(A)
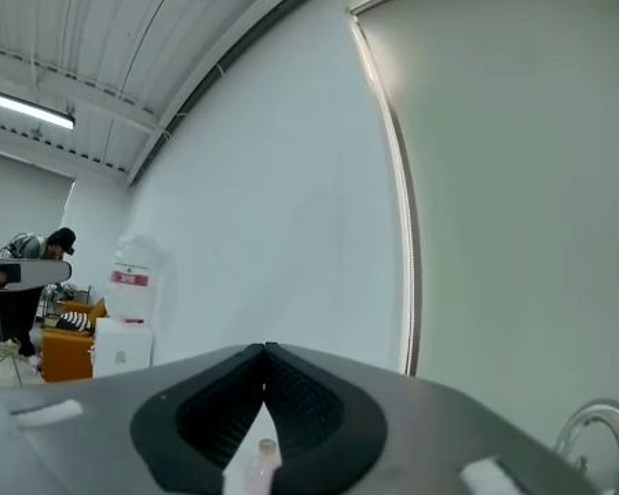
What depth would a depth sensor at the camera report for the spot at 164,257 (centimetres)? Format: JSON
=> {"estimate_cm": 94.2}
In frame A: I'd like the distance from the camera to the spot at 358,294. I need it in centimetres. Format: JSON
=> {"estimate_cm": 37.6}
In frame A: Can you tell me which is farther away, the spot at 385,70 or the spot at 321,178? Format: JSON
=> {"estimate": "spot at 385,70"}
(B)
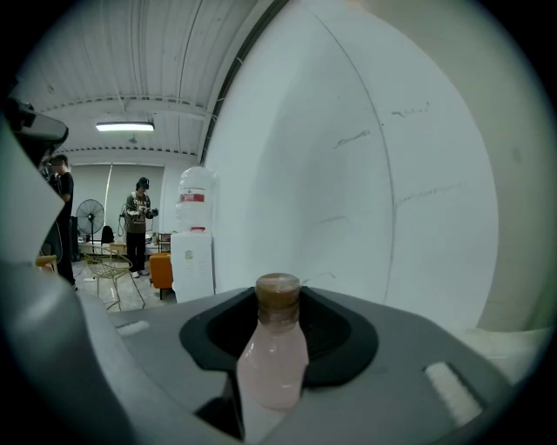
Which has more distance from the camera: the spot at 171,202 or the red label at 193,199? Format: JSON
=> {"estimate": "spot at 171,202"}
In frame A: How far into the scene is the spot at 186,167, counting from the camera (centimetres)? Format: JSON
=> {"estimate_cm": 108.5}
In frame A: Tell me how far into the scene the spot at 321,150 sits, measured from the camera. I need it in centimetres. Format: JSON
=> {"estimate_cm": 49.2}
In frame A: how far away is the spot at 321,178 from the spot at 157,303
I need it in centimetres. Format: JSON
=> {"estimate_cm": 102.3}
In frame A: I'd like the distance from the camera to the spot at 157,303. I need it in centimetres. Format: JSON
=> {"estimate_cm": 88.8}
